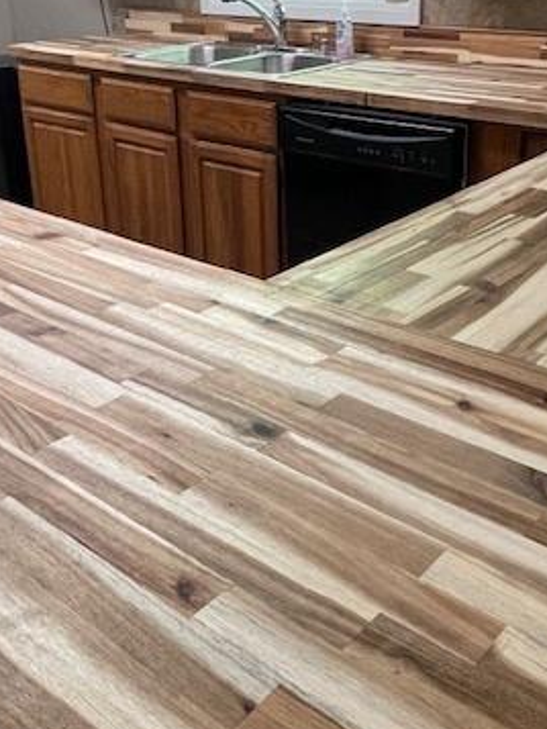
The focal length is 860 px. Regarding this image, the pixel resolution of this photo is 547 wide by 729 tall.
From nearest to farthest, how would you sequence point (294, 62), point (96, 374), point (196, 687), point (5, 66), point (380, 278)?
point (196, 687) < point (96, 374) < point (380, 278) < point (294, 62) < point (5, 66)

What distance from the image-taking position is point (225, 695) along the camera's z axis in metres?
0.54

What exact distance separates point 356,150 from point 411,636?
2.02 meters

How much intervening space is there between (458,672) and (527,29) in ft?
8.42

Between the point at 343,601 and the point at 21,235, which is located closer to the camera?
the point at 343,601

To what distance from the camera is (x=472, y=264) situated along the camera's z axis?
110 centimetres

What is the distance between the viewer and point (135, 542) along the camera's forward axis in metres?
0.66

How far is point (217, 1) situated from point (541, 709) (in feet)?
11.5

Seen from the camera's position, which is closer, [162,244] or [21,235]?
[21,235]

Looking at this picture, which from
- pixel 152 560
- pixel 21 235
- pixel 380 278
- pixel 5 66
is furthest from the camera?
pixel 5 66

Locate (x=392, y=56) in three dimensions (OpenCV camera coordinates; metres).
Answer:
(0.43, -1.11, 2.99)

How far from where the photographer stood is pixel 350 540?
0.65m

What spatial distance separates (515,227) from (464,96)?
44.7 inches

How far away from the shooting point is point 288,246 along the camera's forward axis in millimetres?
2806

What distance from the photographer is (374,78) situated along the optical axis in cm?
256

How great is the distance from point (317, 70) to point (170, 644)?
248 cm

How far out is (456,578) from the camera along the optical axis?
24.2 inches

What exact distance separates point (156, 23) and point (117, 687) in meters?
3.70

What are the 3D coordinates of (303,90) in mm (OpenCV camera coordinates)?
(88, -817, 2508)

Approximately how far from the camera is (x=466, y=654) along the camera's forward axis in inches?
21.9

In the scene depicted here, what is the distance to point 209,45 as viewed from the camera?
3.47 metres

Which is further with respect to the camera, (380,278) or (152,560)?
(380,278)

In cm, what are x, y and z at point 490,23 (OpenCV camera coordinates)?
(72, -113, 274)
